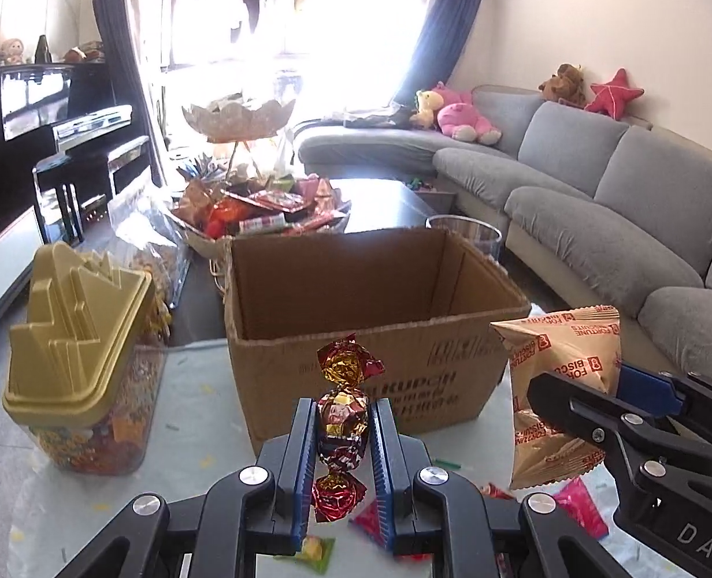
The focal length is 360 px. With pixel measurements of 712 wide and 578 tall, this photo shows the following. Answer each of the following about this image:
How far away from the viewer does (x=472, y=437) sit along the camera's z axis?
0.323 m

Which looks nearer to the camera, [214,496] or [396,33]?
[214,496]

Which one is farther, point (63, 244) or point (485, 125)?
point (485, 125)

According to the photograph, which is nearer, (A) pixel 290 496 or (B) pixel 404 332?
(A) pixel 290 496

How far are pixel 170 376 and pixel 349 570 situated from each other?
283mm

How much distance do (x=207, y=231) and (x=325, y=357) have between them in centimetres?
43.3

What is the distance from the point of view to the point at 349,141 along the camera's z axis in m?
1.778

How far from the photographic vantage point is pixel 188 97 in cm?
332.8

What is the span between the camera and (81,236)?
1.607m

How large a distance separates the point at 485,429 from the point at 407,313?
164 millimetres

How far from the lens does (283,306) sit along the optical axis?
1.204ft

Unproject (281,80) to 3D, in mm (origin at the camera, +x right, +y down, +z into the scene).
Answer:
(-835, -2466, 3593)

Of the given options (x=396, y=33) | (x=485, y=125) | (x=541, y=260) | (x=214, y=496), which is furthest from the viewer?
(x=396, y=33)

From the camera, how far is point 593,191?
1.415m

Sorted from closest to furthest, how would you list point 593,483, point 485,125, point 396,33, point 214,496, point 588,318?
point 214,496 → point 588,318 → point 593,483 → point 485,125 → point 396,33

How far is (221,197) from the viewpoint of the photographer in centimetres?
51.3

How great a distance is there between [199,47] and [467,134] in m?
3.155

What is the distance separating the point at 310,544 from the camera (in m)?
0.213

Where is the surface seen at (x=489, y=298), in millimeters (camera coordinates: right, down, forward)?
(126, 8, 319)

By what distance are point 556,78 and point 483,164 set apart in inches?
39.30

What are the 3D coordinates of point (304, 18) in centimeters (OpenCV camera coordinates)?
(-44.5, -258.2, 262.6)

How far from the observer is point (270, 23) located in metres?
2.472

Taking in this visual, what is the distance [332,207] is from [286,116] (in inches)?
6.77
